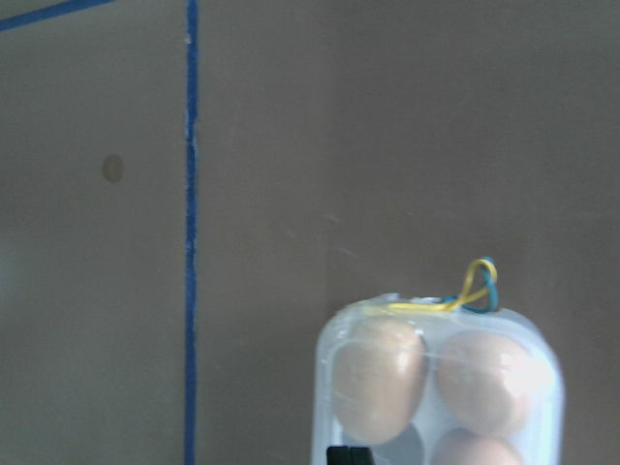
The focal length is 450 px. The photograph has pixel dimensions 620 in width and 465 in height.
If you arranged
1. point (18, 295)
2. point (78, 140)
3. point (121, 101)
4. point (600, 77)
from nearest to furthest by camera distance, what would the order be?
point (600, 77) → point (121, 101) → point (78, 140) → point (18, 295)

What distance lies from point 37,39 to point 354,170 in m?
0.313

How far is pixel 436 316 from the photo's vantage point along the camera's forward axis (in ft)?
0.723

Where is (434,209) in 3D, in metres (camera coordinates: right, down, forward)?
(0.066, -0.012, 0.242)

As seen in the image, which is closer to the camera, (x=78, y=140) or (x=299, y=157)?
(x=299, y=157)

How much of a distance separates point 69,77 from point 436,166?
0.305 meters

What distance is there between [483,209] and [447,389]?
0.092 m

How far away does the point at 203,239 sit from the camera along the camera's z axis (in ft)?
1.018

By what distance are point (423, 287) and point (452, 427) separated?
7.2cm

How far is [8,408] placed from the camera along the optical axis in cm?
41.9

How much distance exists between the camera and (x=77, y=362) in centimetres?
37.2

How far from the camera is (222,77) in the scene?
298mm

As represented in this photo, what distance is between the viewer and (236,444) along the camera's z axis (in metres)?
0.304

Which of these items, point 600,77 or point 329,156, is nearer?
point 600,77

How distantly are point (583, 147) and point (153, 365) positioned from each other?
309 millimetres

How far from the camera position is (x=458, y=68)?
234mm

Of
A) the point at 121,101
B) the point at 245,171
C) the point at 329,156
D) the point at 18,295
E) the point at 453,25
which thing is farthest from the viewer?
the point at 18,295

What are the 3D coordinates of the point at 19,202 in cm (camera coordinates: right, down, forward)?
(-26.0, -2.5, 39.9)

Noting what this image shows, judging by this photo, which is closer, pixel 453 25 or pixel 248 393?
pixel 453 25

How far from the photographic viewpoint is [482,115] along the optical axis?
9.02 inches

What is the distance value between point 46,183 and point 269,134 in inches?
8.74

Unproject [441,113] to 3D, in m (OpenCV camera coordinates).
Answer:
(0.069, -0.062, 0.238)

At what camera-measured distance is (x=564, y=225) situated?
215 millimetres
